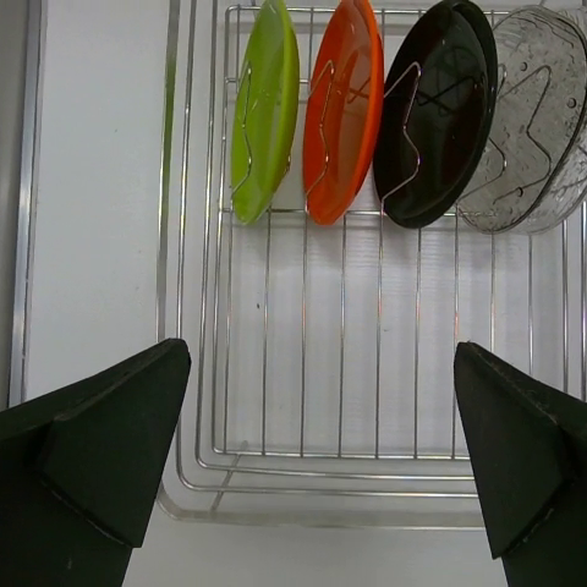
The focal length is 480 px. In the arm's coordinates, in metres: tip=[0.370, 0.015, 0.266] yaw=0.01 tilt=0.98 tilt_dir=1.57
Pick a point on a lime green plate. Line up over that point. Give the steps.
Lime green plate: at (267, 98)
Spot straight below the gripper: (327, 345)
Offset right in the picture ≈ -0.036 m
Offset up in the picture ≈ 0.155 m
Picture right, in the arm's axes = (cos(yaw), sin(yaw)) = (cos(0.01), sin(0.01)) = (1.000, 0.010)
Picture up, in the arm's axes = (-sin(yaw), cos(yaw)) = (-0.010, 1.000)
Move = offset right * picture right + offset up * picture up = -0.036 * (1.000, 0.010) + 0.155 * (-0.010, 1.000) = (-0.038, 0.155) m
New position = tip + move = (0.370, 0.015) + (-0.038, 0.155) = (0.332, 0.170) m
Distance to move = sqrt((-0.038)^2 + 0.155^2) = 0.160 m
Lined up already (within 0.02 m)? 0.160 >= 0.02, so no
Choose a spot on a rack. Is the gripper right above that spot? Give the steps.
Rack: at (322, 330)
Spot straight below the gripper: (327, 345)
Offset right in the picture ≈ -0.005 m
Offset up in the picture ≈ 0.012 m
Picture right, in the arm's axes = (cos(yaw), sin(yaw)) = (cos(0.01), sin(0.01)) = (1.000, 0.010)
Picture up, in the arm's axes = (-sin(yaw), cos(yaw)) = (-0.010, 1.000)
Move = offset right * picture right + offset up * picture up = -0.005 * (1.000, 0.010) + 0.012 * (-0.010, 1.000) = (-0.005, 0.012) m
New position = tip + move = (0.370, 0.015) + (-0.005, 0.012) = (0.365, 0.027) m
Distance to move = sqrt((-0.005)^2 + 0.012^2) = 0.013 m
Lined up (within 0.02 m)? 0.013 < 0.02, so yes
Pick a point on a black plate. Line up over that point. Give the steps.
Black plate: at (449, 42)
Spot straight below the gripper: (327, 345)
Offset right in the picture ≈ 0.078 m
Offset up in the picture ≈ 0.192 m
Picture right, in the arm's axes = (cos(yaw), sin(yaw)) = (cos(0.01), sin(0.01)) = (1.000, 0.010)
Picture up, in the arm's axes = (-sin(yaw), cos(yaw)) = (-0.010, 1.000)
Move = offset right * picture right + offset up * picture up = 0.078 * (1.000, 0.010) + 0.192 * (-0.010, 1.000) = (0.076, 0.193) m
New position = tip + move = (0.370, 0.015) + (0.076, 0.193) = (0.446, 0.208) m
Distance to move = sqrt(0.076^2 + 0.193^2) = 0.207 m
Lined up already (within 0.02 m)? 0.207 >= 0.02, so no
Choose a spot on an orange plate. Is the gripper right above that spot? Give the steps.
Orange plate: at (346, 91)
Spot straight below the gripper: (327, 345)
Offset right in the picture ≈ 0.014 m
Offset up in the picture ≈ 0.164 m
Picture right, in the arm's axes = (cos(yaw), sin(yaw)) = (cos(0.01), sin(0.01)) = (1.000, 0.010)
Picture up, in the arm's axes = (-sin(yaw), cos(yaw)) = (-0.010, 1.000)
Move = offset right * picture right + offset up * picture up = 0.014 * (1.000, 0.010) + 0.164 * (-0.010, 1.000) = (0.012, 0.164) m
New position = tip + move = (0.370, 0.015) + (0.012, 0.164) = (0.382, 0.179) m
Distance to move = sqrt(0.012^2 + 0.164^2) = 0.164 m
Lined up (within 0.02 m)? 0.164 >= 0.02, so no
